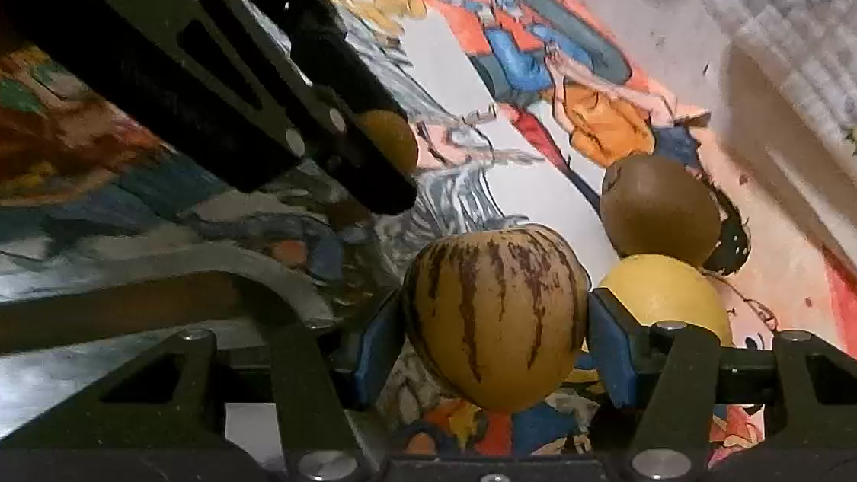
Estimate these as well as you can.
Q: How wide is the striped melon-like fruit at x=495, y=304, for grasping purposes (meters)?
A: 0.042 m
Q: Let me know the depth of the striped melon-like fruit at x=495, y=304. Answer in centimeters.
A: 12.1 cm
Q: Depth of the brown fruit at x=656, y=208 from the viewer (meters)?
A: 0.253 m
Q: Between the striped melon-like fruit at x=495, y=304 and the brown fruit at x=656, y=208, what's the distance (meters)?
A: 0.152 m
